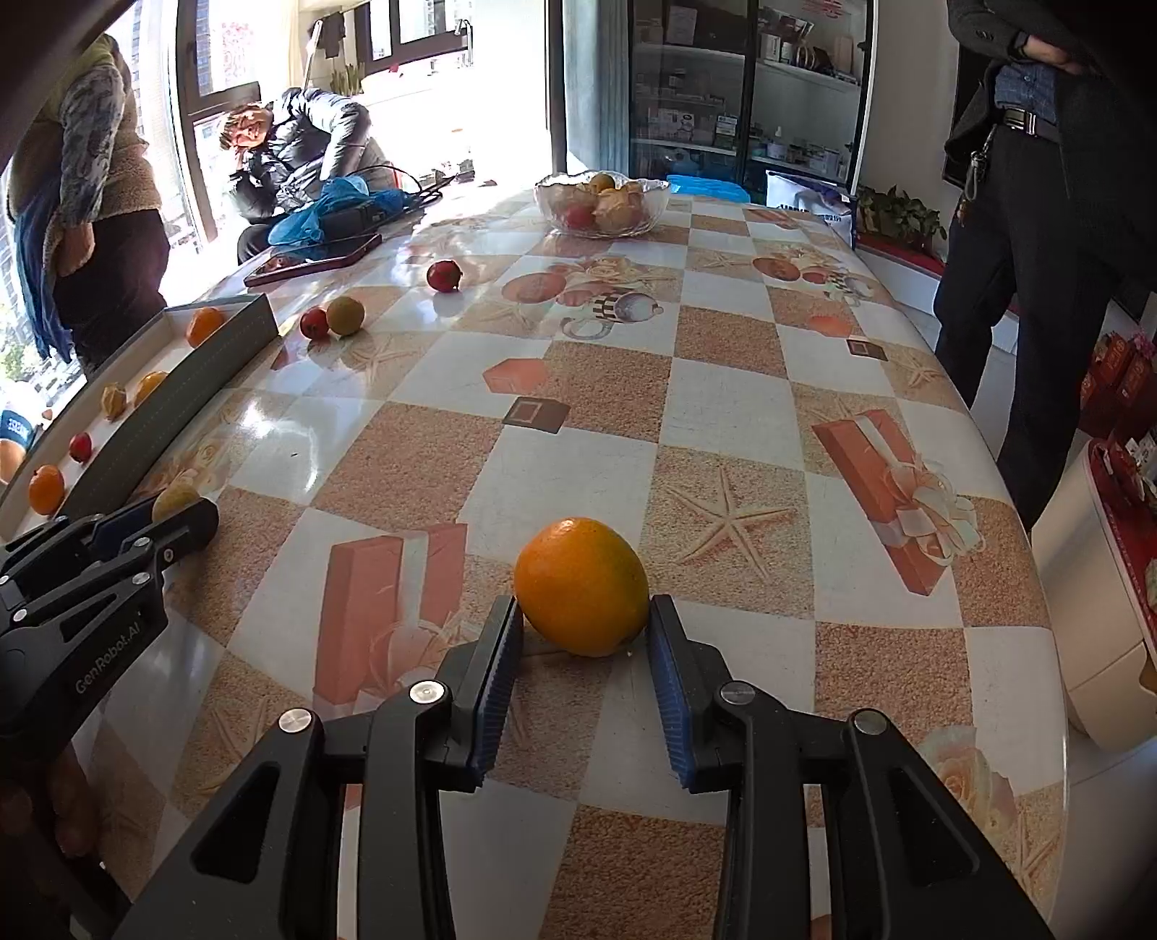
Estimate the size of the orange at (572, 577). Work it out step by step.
True span ≈ 3.6 cm
Edges: (533, 538), (632, 637)
Span in the image = √((632 − 533)² + (637 − 538)²) = 140 px
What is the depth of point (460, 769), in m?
0.061
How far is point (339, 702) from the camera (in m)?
0.107
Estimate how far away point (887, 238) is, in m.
1.387
